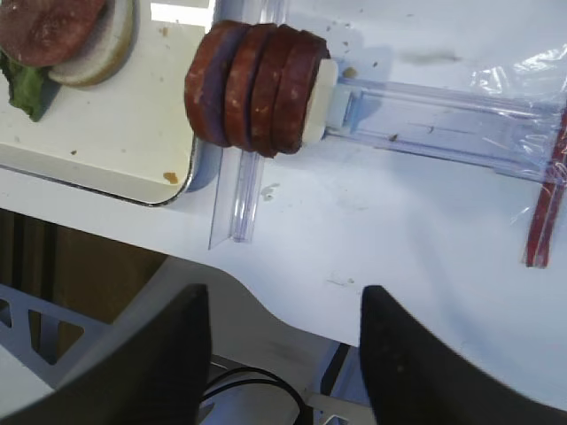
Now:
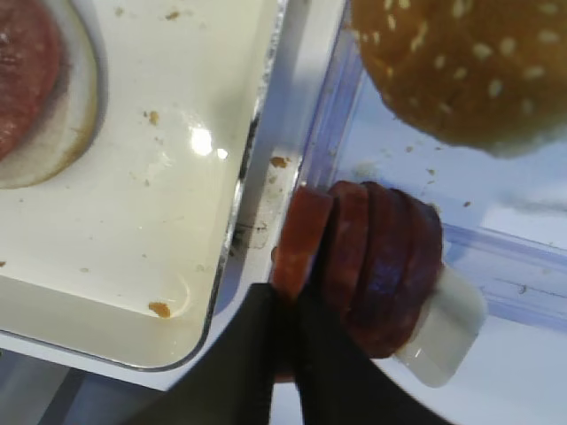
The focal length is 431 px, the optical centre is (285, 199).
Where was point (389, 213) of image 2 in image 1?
[282, 30]
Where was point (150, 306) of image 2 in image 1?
[164, 176]
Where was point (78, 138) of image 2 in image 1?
[119, 42]
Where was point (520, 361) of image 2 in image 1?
[445, 201]
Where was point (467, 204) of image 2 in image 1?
[375, 64]
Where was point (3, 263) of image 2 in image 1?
[75, 151]
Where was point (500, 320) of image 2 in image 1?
[419, 163]
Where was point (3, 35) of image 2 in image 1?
out of view
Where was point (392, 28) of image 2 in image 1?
out of view
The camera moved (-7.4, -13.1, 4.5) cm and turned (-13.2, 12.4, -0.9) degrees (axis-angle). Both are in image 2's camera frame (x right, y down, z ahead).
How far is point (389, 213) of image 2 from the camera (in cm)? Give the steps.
Match in image 1: (282, 30)
Lens distortion: small
Without the rotation = (282, 30) rotated by (13.2, -12.4, 0.9) degrees = (184, -106)
Parallax in y = -106 - 213 = -319 px
Pixels from centre = -106 - 199 = -305 px
Depth = (focal length * move down - pixels from centre * move ahead) / parallax = (431 * (-13.1) - (-305) * 4.5) / (-319) = (-5646.1 - (-1372.5)) / (-319) = -4273.6 / (-319) = 13.4 cm
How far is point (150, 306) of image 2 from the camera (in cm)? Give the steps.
Match in image 1: (164, 176)
Lens distortion: small
Without the rotation = (164, 176) rotated by (13.2, -12.4, 0.9) degrees = (48, 63)
Parallax in y = 63 - 306 = -243 px
Pixels from centre = 63 - 199 = -136 px
Depth = (focal length * move down - pixels from centre * move ahead) / parallax = (431 * (-13.1) - (-136) * 4.5) / (-243) = (-5646.1 - (-612)) / (-243) = -5034.1 / (-243) = 20.7 cm
